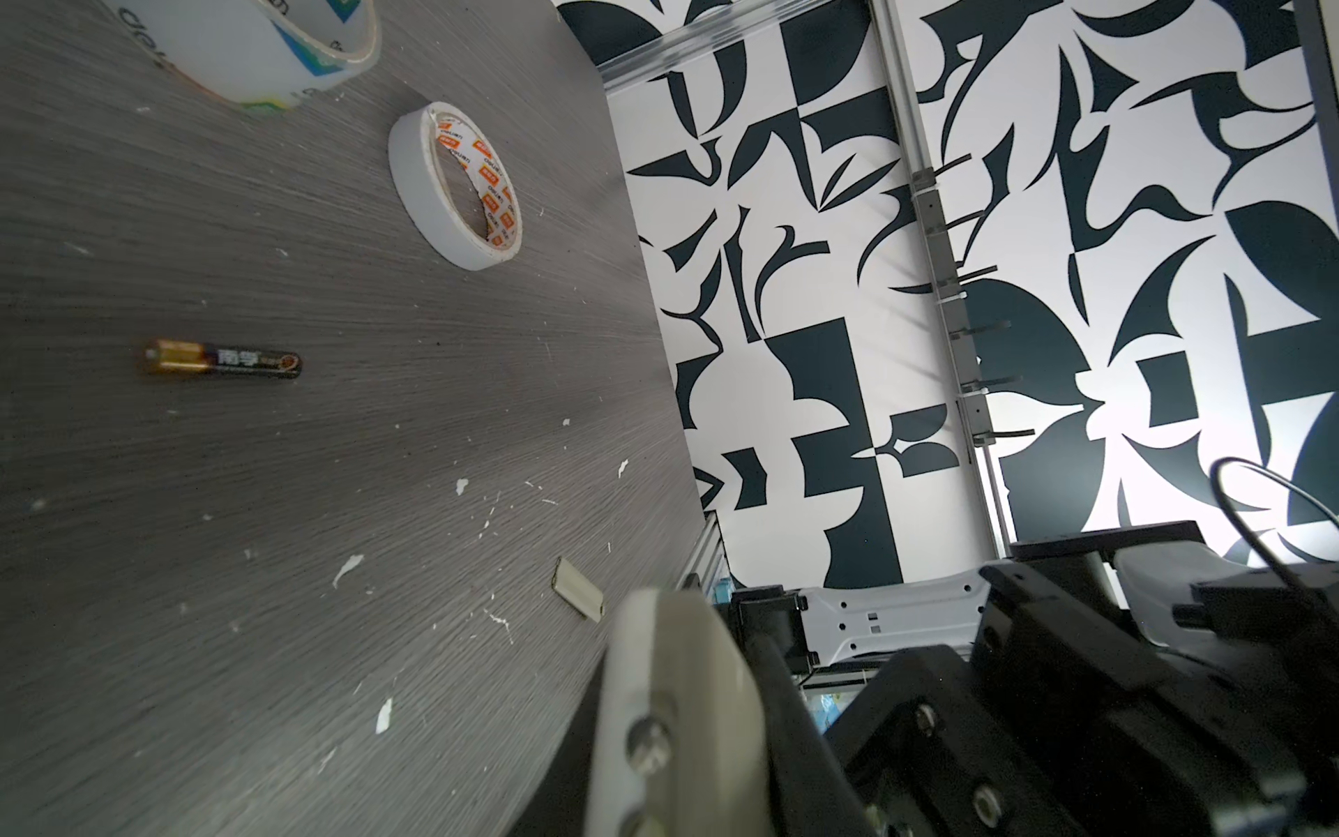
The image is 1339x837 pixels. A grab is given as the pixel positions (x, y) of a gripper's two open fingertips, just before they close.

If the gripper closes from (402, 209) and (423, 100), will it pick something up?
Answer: Yes

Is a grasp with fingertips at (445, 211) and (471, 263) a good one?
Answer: No

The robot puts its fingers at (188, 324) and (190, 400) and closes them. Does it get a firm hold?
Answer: Yes

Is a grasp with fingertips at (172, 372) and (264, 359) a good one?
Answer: No

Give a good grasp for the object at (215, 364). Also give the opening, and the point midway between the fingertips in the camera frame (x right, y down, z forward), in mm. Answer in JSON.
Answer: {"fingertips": [[219, 321], [230, 409]], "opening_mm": 31, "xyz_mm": [-165, -12, 167]}

